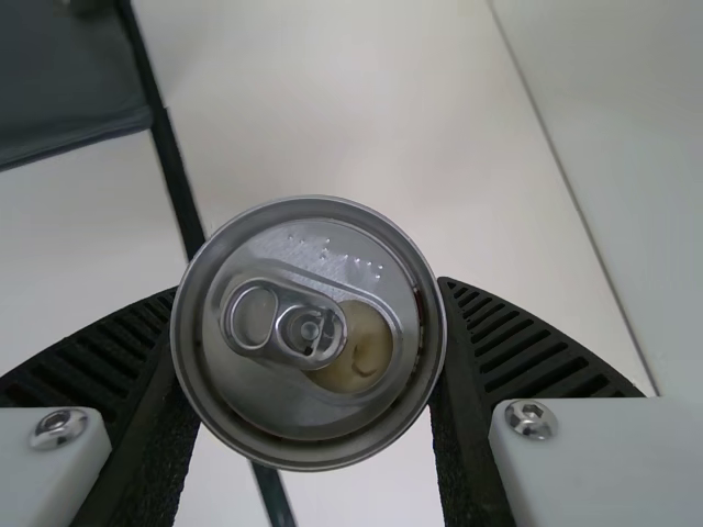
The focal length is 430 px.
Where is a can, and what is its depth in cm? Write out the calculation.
Location: (309, 321)
Endpoints: (308, 197), (308, 470)
Span in pixels = 470 - 197 = 273 px
True span ≈ 5.5 cm
Distance from the camera = focal length * true span / span in pixels = 430 * 5.5 / 273 = 8.7 cm
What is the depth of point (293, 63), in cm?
36.9
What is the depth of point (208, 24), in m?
0.370
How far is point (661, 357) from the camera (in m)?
0.341
